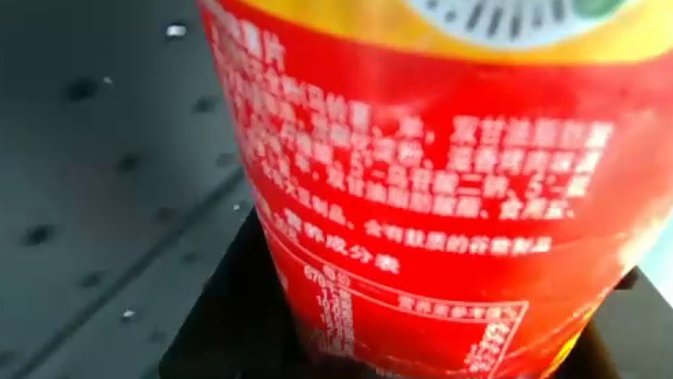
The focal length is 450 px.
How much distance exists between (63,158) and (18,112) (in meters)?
0.016

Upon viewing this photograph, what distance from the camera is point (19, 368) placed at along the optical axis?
0.131m

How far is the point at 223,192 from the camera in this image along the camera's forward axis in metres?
0.166

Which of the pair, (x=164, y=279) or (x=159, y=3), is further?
(x=164, y=279)

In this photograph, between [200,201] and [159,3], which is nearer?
[159,3]

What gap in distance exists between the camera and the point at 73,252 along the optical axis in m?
0.126

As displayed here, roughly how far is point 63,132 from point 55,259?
3.7cm

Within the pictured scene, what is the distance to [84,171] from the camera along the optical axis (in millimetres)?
116

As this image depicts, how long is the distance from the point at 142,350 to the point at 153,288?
0.092 feet

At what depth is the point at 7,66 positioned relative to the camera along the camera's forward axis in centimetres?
9.0

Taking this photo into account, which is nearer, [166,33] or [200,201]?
[166,33]

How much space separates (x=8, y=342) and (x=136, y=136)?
63 mm

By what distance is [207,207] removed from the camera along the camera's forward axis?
0.533ft

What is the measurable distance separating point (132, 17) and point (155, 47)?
10mm

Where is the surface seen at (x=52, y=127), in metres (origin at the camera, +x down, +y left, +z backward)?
(-0.014, 0.062, -0.103)

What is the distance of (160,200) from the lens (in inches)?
5.60

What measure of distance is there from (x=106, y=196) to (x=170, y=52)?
42 millimetres

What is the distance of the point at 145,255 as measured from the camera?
149mm

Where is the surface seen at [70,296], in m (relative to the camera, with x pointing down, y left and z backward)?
(0.030, 0.074, -0.133)

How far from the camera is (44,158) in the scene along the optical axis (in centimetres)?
10.6

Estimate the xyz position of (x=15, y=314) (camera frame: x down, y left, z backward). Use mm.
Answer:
(32, 81, -122)
